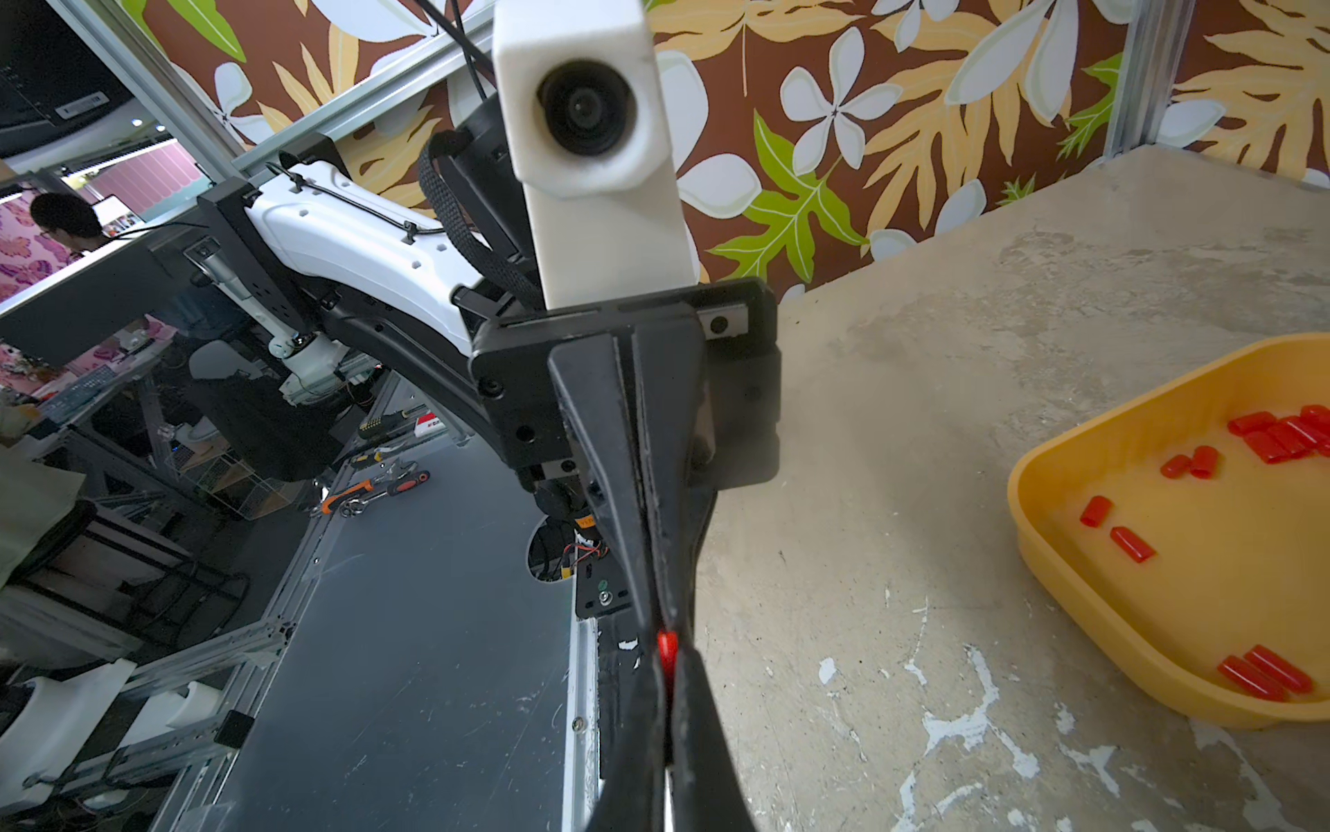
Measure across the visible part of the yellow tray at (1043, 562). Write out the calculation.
Physical span ≈ 19.3 cm
Opposite edges: (1168, 384), (1168, 706)
Span in the image = 706 − 384 = 322 px
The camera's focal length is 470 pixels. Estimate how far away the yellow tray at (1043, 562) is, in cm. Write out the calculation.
Depth = focal length × physical span ÷ span in the image = 470 × 19.3 ÷ 322 = 28.2 cm
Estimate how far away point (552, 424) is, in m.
0.162
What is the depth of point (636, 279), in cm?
15.0
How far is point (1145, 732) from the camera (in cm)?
26.5
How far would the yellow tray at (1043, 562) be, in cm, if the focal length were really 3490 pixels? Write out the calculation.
Depth = focal length × physical span ÷ span in the image = 3490 × 19.3 ÷ 322 = 209.2 cm
